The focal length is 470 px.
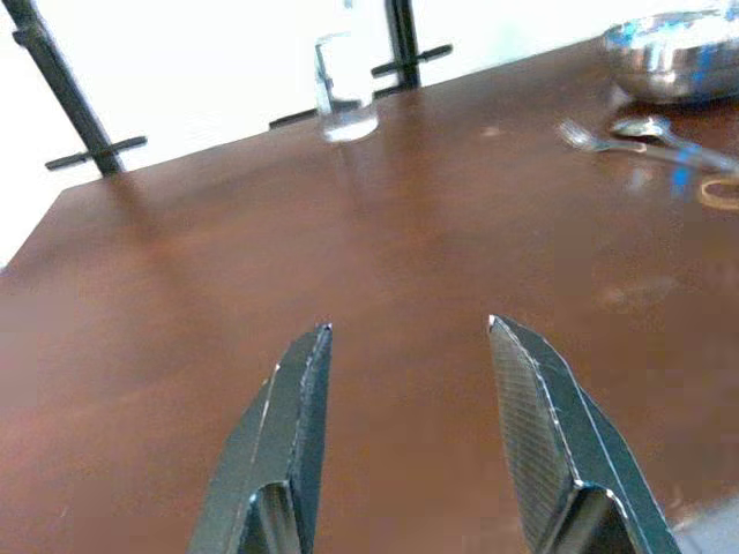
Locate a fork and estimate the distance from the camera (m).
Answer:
(598, 144), 0.425 m

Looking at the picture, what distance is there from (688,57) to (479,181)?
21.9 cm

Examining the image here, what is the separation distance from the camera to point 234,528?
6.1cm

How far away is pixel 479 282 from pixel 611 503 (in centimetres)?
23.9

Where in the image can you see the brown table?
(345, 300)

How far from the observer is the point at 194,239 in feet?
1.45

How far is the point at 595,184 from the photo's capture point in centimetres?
37.2

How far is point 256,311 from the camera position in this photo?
0.33m

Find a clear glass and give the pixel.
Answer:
(343, 87)

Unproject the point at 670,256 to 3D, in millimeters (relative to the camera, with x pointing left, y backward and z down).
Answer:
(-178, -282, -11)

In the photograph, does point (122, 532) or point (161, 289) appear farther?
point (161, 289)

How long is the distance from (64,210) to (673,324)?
0.66 m

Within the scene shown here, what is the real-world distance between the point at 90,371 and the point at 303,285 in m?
0.15

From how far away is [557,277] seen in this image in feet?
0.94

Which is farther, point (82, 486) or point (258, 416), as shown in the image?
point (82, 486)

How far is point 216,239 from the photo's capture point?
43.2 cm

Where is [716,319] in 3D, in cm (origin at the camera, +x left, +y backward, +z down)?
(-17.1, -23.5, 2.2)

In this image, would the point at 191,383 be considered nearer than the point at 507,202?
Yes

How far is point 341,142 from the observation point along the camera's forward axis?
58.0cm

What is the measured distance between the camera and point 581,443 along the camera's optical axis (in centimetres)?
7.1
